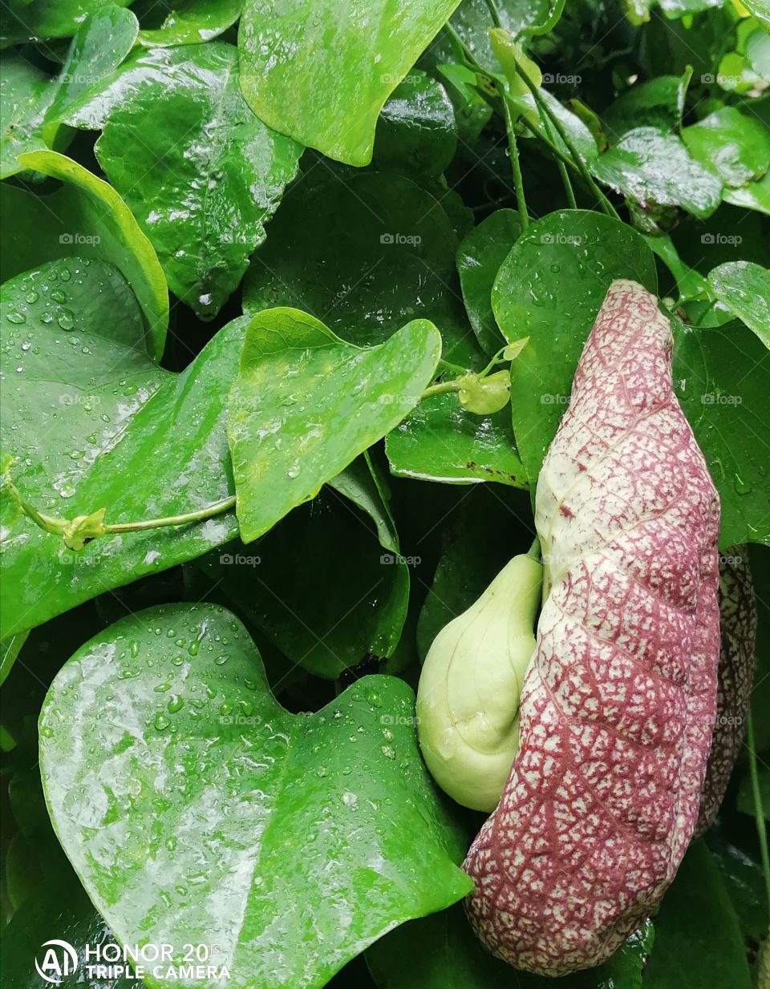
Estimate how far from the lens the heart-shaped leaf near [190, 164] is. In mm, please.
331

Depth estimate for the green flower tube near [480, 688], please. In mm, please.
287

So how far away from us is the green leaf near [559, 311] in this picture (mm)?
320

Next, the distance between the green flower tube near [480, 688] and the spot at pixel [259, 764]. In mm, please.
54

How far is the spot at pixel [199, 453] from me, looking through this camera (mm)?
300

How far is the heart-shaped leaf near [190, 164] to the spot at pixel [552, 506] (mm)?
133

Let me know the depth of the spot at pixel [588, 455]. In mm, please.
287

